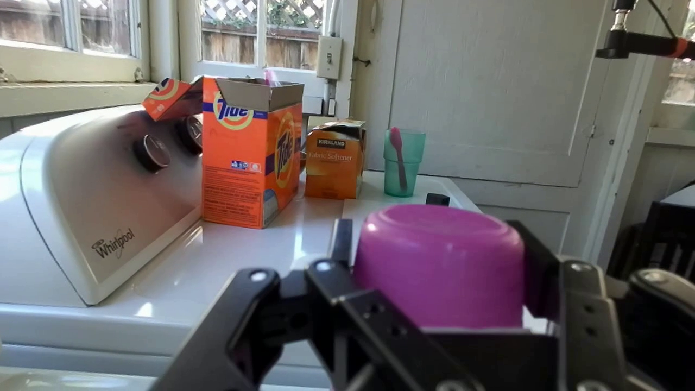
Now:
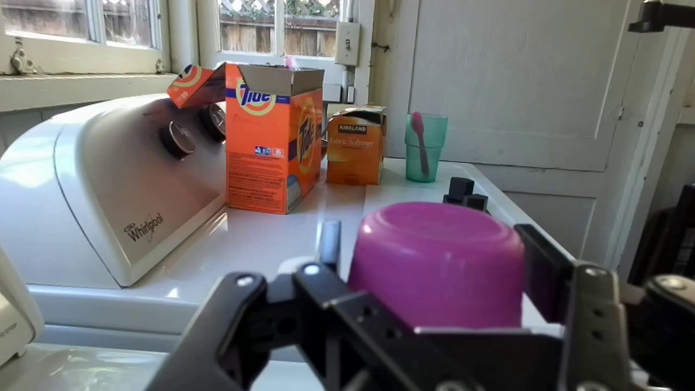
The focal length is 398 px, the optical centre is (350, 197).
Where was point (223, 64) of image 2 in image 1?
[201, 78]
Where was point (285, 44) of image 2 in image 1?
[268, 55]
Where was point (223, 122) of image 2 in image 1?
[200, 135]
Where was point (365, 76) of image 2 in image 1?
[346, 90]
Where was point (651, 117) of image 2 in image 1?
[622, 135]
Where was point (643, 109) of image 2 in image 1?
[613, 128]
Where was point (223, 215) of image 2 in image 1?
[198, 229]
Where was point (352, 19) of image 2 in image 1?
[334, 34]
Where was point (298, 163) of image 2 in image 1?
[276, 178]
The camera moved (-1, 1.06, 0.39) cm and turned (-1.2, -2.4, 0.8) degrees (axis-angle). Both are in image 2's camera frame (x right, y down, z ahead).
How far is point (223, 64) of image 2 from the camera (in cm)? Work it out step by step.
In image 1: (201, 78)
Lens distortion: small
Corrected for the turn = (201, 78) rotated by (1.2, 2.4, -0.8) degrees = (217, 73)
Disparity in y = 73 − 64 = 9 px, too small to triangulate
Estimated depth ≈ 57.6 cm
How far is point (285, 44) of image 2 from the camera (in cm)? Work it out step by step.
In image 1: (268, 55)
Lens distortion: small
Corrected for the turn = (268, 55) rotated by (1.2, 2.4, -0.8) degrees = (283, 48)
Disparity in y = 48 − 44 = 4 px, too small to triangulate
Estimated depth ≈ 125.3 cm
